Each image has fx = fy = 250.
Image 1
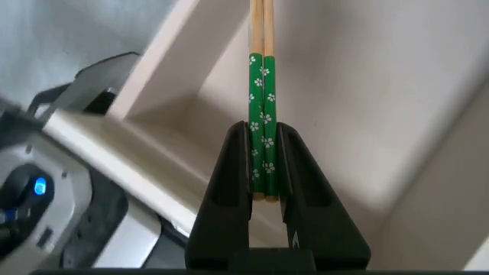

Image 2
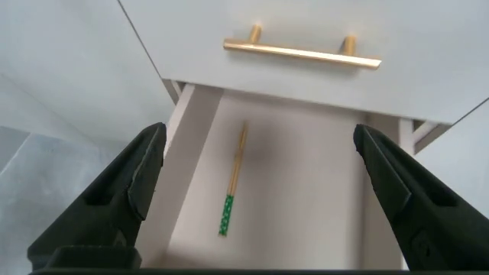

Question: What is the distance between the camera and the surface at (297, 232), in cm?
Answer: about 45.6 cm

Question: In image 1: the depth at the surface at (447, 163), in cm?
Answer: about 29.0 cm

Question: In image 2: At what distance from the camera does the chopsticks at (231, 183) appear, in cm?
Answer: about 50.3 cm

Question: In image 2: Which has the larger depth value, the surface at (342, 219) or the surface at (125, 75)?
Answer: the surface at (342, 219)

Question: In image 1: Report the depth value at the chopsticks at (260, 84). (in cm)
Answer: about 16.5 cm

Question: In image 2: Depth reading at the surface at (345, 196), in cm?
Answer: about 47.4 cm

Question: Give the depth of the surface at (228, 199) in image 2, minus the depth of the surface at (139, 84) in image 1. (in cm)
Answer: 22.5 cm

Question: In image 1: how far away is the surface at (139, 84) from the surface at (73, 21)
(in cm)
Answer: about 73.3 cm

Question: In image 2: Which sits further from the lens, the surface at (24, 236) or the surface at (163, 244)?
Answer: the surface at (24, 236)

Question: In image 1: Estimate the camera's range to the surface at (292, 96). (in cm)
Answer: about 37.4 cm

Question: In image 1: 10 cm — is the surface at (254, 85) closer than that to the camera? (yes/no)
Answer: no

